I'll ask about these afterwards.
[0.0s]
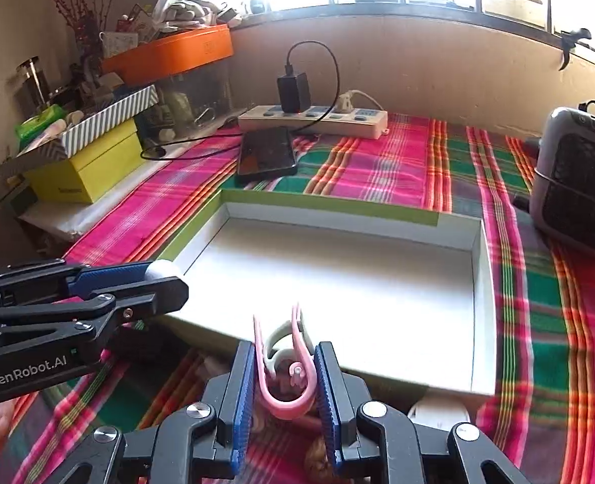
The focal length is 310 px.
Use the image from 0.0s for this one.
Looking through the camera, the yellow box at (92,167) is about forty centimetres away.
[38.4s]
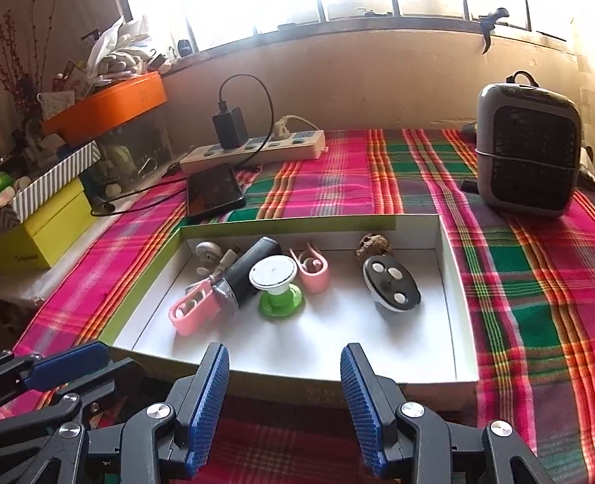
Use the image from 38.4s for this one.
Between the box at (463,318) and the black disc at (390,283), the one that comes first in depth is the box.
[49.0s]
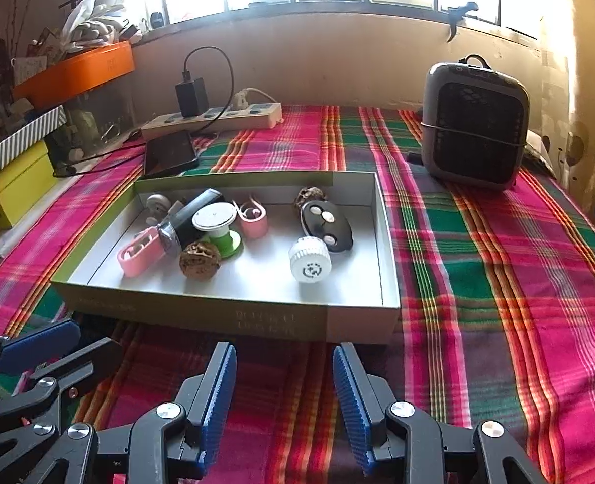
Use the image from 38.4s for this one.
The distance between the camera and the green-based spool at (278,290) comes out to twenty-one centimetres.
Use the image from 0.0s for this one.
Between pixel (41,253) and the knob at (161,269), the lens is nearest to the knob at (161,269).
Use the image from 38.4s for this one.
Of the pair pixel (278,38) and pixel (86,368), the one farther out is pixel (278,38).
